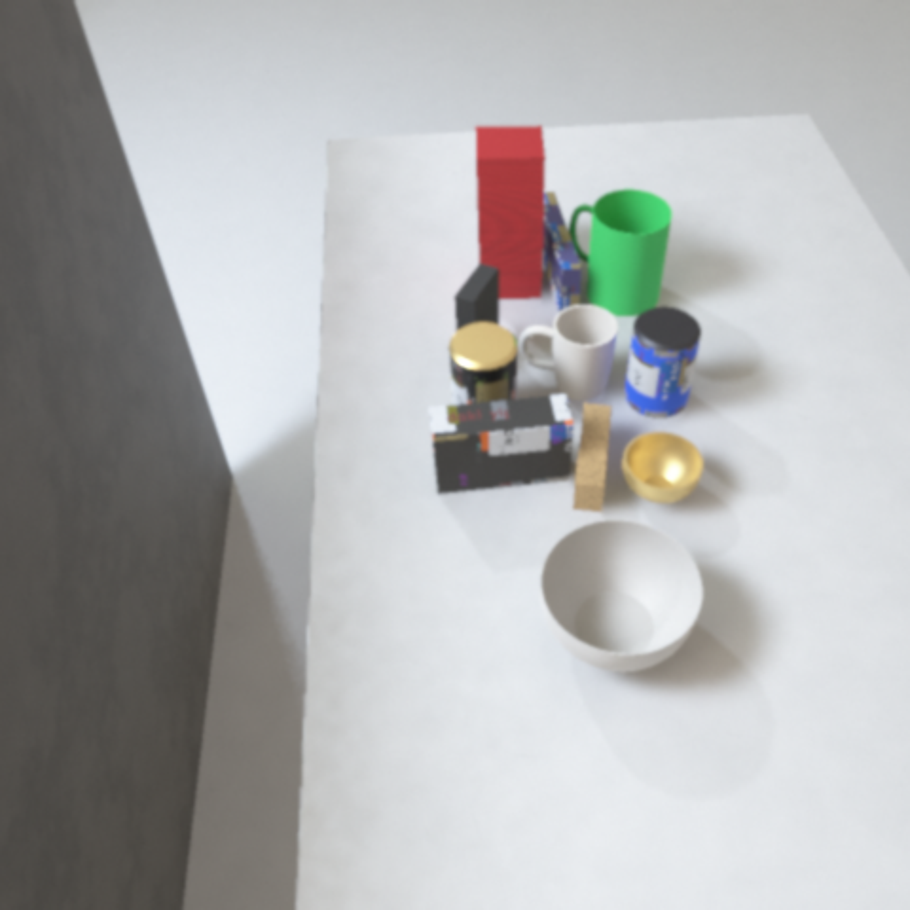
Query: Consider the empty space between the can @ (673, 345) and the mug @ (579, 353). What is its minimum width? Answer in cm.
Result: 1.8 centimeters
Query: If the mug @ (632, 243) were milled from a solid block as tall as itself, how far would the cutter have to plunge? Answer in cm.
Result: 12.1 centimeters
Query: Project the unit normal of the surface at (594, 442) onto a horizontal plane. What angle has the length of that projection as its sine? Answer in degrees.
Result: 0°
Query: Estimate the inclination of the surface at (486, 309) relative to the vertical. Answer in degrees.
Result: 0°
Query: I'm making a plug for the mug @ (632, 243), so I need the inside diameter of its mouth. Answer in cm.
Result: 9.4 centimeters
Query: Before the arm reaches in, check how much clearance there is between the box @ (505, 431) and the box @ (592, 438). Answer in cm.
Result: 0.7 centimeters
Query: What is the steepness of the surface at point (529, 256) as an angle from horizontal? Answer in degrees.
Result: 90°
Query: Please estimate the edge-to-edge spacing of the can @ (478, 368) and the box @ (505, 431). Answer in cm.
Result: 3.0 centimeters
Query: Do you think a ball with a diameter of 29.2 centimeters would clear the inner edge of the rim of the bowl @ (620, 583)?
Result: no
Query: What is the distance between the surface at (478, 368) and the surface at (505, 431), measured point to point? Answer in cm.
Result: 8.0 centimeters
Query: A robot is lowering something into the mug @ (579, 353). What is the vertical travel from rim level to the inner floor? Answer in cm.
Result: 8.3 centimeters
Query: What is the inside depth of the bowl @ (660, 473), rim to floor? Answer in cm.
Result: 4.3 centimeters
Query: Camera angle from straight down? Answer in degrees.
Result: 42°
